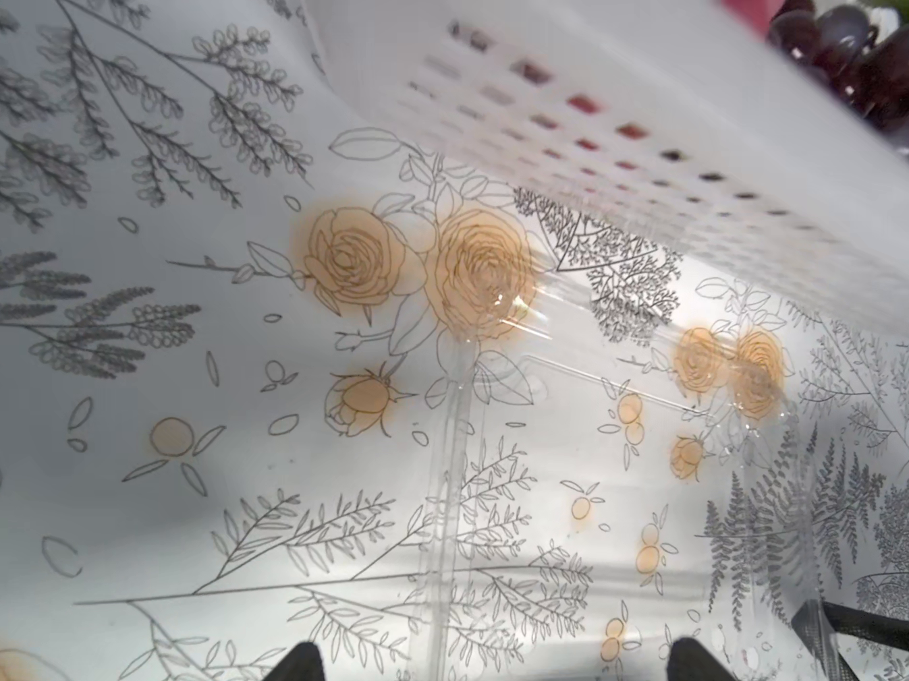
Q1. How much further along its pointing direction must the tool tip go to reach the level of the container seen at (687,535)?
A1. approximately 93 mm

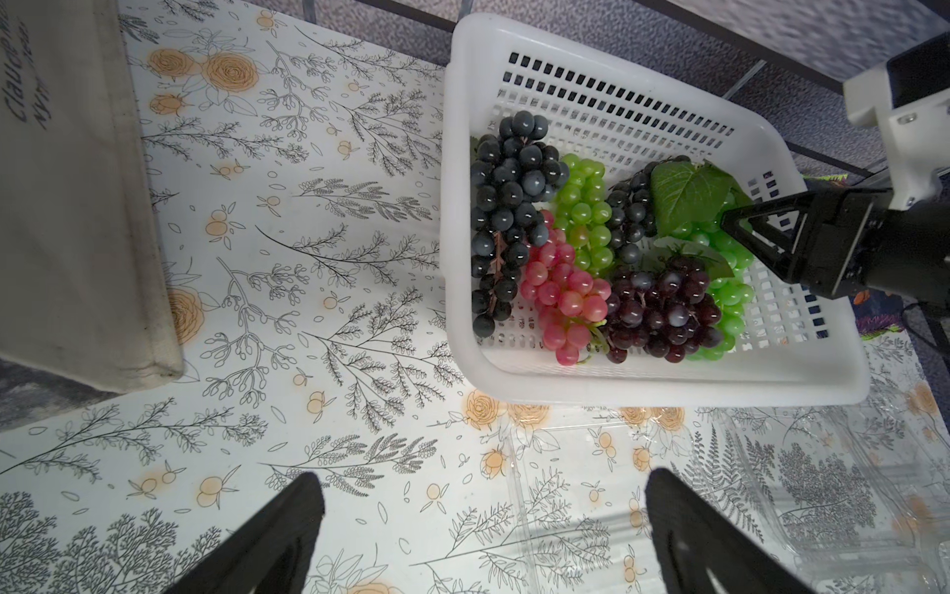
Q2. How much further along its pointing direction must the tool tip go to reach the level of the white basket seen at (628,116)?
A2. approximately 297 mm

